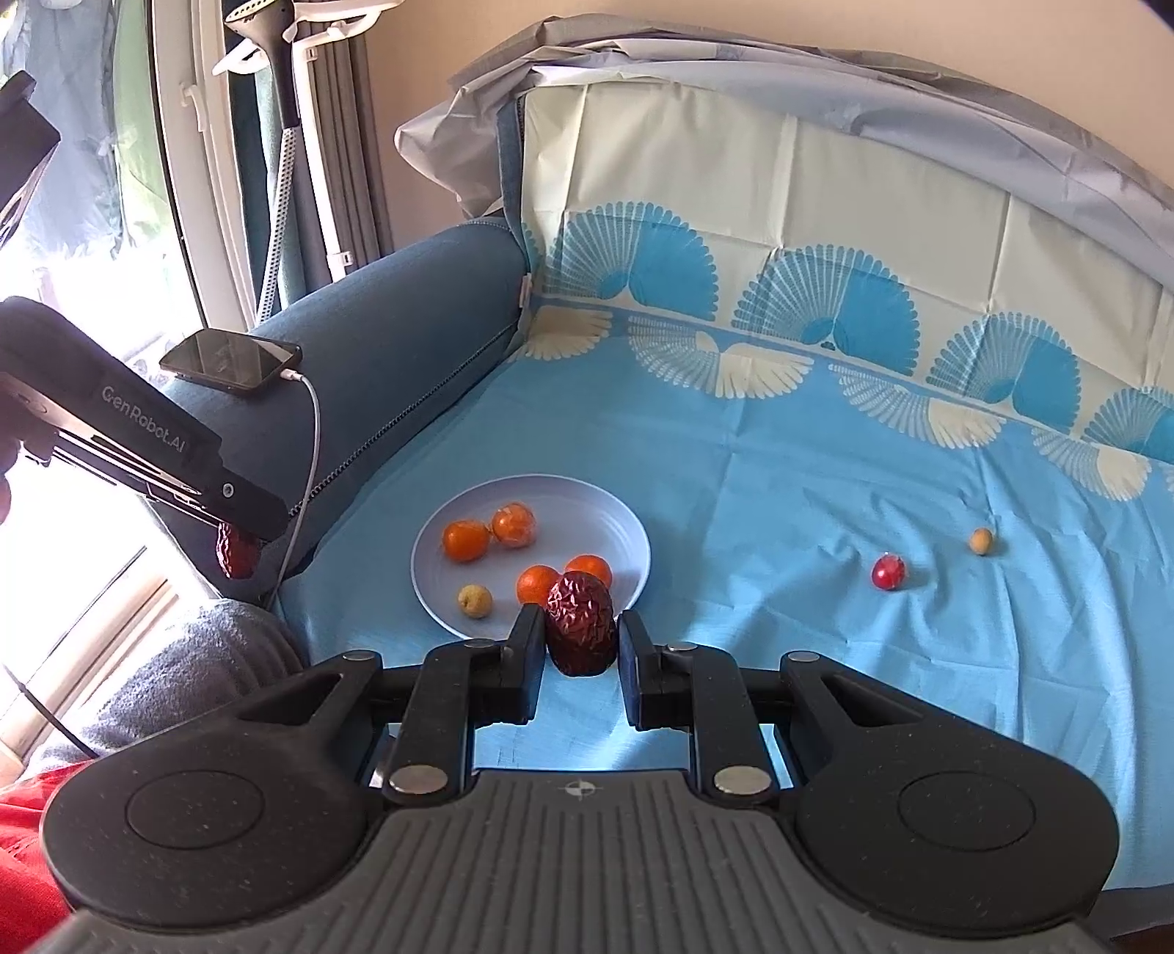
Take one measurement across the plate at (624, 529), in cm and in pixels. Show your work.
Physical span ≈ 19.2 cm
Edges: (410, 577), (643, 528)
Span in the image = √((643 − 410)² + (577 − 528)²) = 238 px
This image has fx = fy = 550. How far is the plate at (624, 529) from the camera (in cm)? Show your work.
Distance = focal length × physical span ÷ span in the image = 550 × 19.2 ÷ 238 = 44.4 cm
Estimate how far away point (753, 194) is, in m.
0.620
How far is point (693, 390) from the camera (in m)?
0.657
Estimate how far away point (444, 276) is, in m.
0.635
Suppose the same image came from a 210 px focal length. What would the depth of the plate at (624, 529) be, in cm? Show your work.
Distance = focal length × physical span ÷ span in the image = 210 × 19.2 ÷ 238 = 16.9 cm
